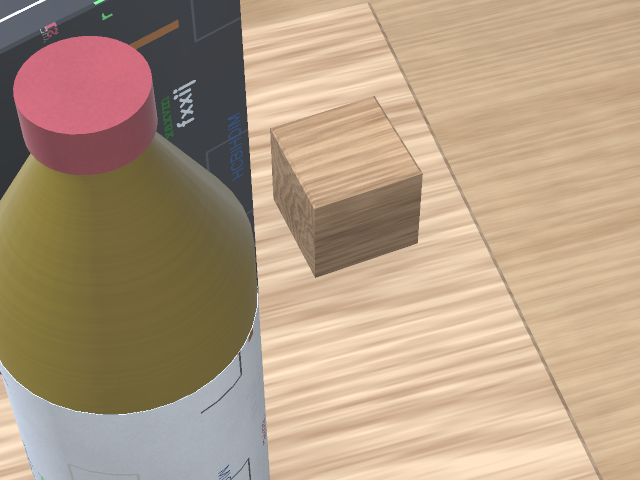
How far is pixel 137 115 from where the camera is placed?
0.313m

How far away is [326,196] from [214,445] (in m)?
0.137

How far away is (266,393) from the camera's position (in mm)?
499

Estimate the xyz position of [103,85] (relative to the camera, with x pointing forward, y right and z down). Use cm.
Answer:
(31.7, -4.7, -3.3)

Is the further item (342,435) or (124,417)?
(342,435)

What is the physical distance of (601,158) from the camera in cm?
145.6

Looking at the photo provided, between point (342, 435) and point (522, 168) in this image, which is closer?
point (342, 435)

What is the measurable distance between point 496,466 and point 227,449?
0.122 meters

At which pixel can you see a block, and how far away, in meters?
(346, 185), 0.503 meters

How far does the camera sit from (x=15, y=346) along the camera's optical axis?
347mm

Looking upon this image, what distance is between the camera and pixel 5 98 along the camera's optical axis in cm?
38.1

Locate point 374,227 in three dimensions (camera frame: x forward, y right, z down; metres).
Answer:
(0.520, 0.019, -0.004)

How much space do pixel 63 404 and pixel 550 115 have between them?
118.6 cm

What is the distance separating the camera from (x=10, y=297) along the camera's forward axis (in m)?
0.344

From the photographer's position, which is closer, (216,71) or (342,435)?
(216,71)

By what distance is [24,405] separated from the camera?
0.372 m

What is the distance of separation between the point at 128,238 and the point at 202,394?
0.053 metres

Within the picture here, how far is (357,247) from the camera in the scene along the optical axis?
52.5cm
